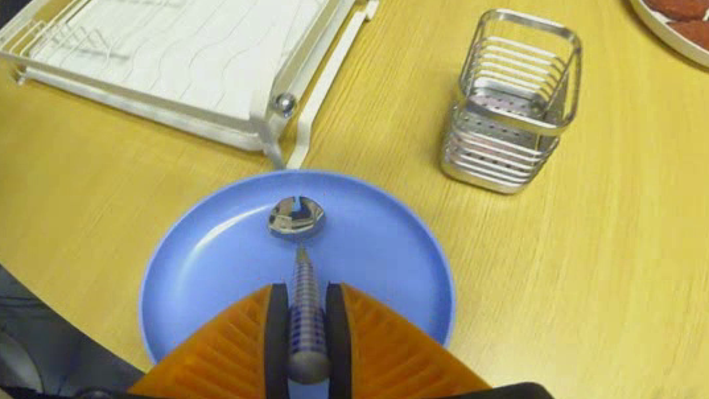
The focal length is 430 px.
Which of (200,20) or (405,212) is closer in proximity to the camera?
(405,212)

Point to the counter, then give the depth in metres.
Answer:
(647, 219), 0.262 metres

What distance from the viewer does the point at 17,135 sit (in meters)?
0.364

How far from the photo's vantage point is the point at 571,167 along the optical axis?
29.1 centimetres

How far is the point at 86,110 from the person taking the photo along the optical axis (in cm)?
36.7

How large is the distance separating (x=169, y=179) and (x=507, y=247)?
0.255 metres

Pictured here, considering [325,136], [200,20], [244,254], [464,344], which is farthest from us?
[200,20]

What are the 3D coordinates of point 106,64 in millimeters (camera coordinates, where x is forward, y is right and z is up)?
(387, -267, 156)

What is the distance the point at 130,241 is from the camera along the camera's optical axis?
297mm

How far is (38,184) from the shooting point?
1.081ft

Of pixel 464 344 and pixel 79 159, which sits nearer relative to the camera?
pixel 464 344

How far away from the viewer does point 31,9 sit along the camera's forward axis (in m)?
0.371

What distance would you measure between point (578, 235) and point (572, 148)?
80 millimetres

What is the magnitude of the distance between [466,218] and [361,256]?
0.075 meters

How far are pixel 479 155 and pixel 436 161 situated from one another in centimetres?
4.9

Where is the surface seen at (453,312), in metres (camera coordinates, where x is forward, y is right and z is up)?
(0.225, 0.054, -0.072)

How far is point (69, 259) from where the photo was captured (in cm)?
29.2

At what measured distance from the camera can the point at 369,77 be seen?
0.356 m
